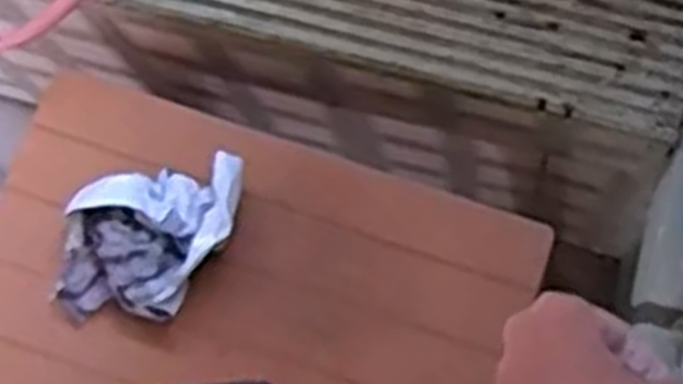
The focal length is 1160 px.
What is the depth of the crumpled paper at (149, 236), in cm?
92.1
